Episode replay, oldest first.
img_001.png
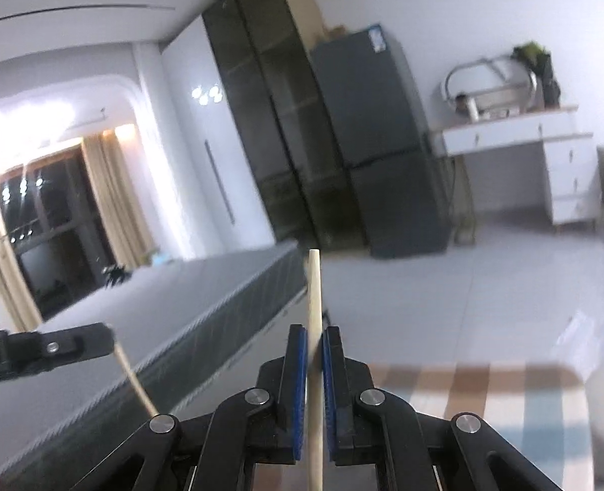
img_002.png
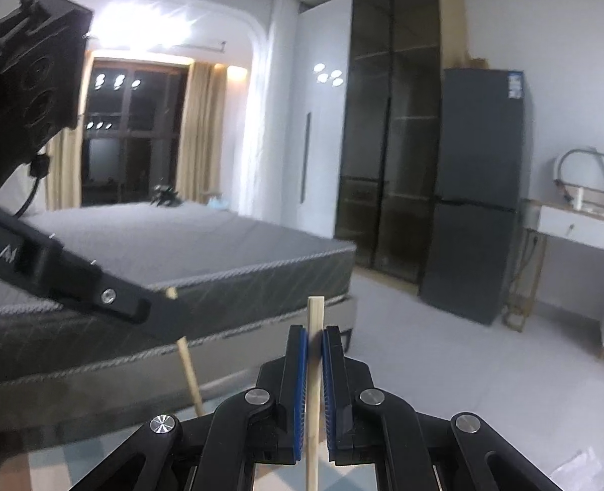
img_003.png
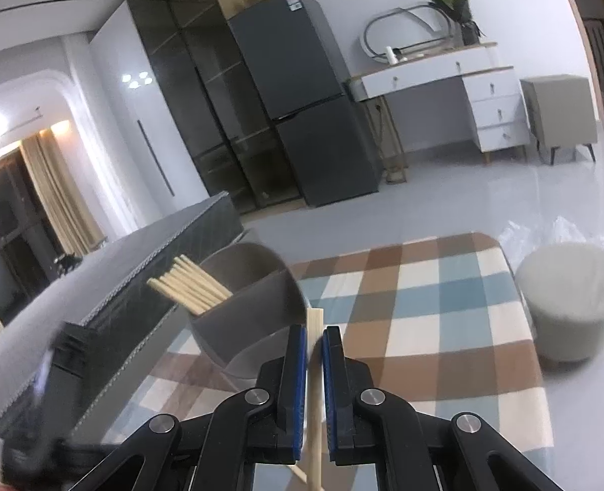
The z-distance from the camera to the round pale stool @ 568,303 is 42 centimetres.
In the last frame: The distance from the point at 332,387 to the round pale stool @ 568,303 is 60 centimetres.
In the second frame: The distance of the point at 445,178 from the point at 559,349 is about 115 centimetres.
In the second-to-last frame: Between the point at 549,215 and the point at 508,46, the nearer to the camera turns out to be the point at 549,215.
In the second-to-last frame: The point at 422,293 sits 174 centimetres from the camera.
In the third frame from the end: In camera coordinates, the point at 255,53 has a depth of 192 centimetres.
